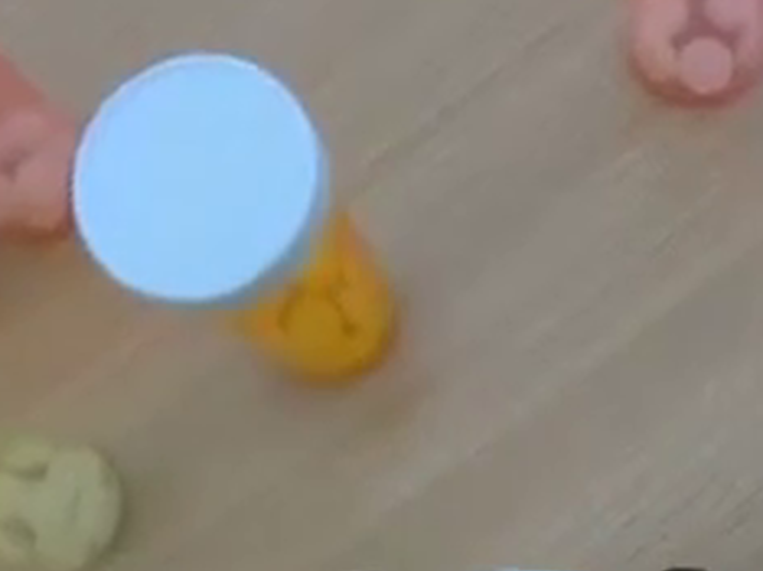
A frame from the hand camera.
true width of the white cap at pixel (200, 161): 0.027 m.
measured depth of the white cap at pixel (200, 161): 0.109 m.
